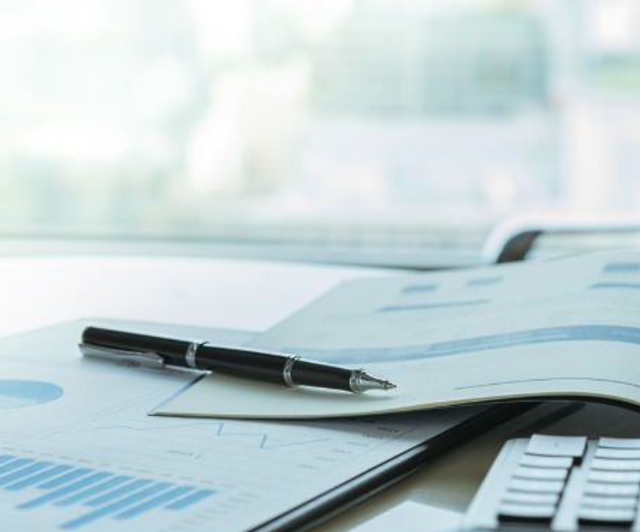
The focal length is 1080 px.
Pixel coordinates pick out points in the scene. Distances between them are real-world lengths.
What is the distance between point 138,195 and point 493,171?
11.6 feet

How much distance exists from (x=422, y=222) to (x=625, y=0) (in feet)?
7.94

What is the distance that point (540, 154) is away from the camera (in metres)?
9.35

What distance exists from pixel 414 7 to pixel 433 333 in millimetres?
9197

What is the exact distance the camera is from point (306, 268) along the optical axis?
84 centimetres

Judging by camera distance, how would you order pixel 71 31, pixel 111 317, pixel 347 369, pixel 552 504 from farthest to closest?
1. pixel 71 31
2. pixel 111 317
3. pixel 347 369
4. pixel 552 504

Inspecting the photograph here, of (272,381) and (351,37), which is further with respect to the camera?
(351,37)

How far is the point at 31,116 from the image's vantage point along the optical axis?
9.47 m

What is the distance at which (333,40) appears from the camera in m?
9.76

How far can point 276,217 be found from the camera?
956 cm

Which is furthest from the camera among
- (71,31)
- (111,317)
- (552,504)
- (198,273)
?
(71,31)

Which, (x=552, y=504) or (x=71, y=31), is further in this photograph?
(x=71, y=31)

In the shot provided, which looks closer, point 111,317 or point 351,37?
point 111,317

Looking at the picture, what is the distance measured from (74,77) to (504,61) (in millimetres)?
3678

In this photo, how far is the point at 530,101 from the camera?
9.31 m

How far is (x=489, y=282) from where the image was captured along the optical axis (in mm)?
620

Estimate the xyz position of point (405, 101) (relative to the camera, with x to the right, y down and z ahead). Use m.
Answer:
(0.76, -1.46, 9.52)

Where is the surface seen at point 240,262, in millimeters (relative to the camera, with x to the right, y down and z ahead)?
(-66, -3, 898)

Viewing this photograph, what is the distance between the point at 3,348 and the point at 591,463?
0.33m

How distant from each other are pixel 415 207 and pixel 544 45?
69.2 inches

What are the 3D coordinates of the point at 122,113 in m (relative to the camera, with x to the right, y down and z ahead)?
(-1.79, -1.38, 9.84)

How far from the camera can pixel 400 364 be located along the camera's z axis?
0.48m

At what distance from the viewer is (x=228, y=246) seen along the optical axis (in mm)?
984
